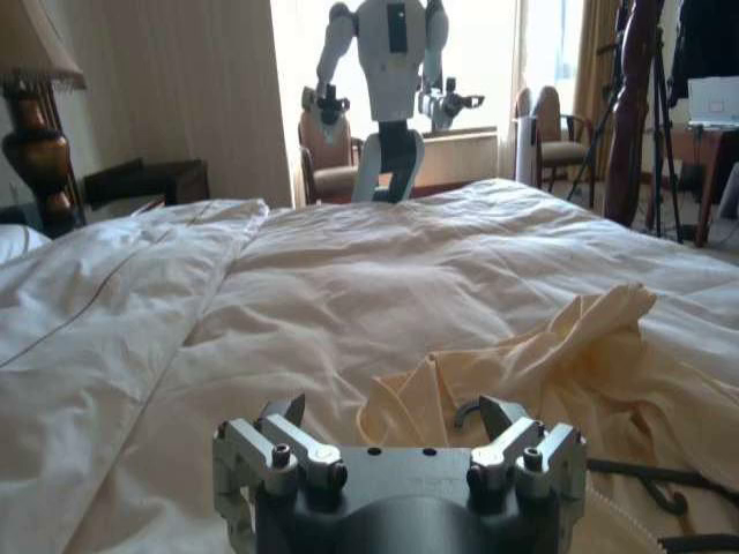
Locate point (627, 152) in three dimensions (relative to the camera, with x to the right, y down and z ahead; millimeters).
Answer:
(801, -306, 1190)

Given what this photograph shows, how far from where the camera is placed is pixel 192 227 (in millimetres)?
1077

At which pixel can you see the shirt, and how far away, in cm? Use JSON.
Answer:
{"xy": [554, 346], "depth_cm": 47.5}

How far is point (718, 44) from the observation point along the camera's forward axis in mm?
3001

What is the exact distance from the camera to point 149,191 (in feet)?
7.303

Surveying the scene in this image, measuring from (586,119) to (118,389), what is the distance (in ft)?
15.004

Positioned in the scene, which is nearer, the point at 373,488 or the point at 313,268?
the point at 373,488

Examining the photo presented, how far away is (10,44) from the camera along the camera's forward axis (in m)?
1.391

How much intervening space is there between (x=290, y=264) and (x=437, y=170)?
3.658 meters

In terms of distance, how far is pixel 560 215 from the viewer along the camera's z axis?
1.060m

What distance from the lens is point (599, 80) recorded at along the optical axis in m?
4.278

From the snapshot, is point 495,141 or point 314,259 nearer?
point 314,259

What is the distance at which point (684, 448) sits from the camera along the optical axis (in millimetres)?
360

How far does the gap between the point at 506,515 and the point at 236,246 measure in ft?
3.210

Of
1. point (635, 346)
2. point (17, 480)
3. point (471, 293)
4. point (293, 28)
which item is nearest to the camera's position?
point (17, 480)

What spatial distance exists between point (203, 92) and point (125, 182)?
38.18 inches

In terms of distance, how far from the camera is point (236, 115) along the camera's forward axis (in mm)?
2984

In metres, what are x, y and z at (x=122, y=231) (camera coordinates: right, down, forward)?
(-0.667, -0.098, 0.983)

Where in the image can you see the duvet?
(346,264)
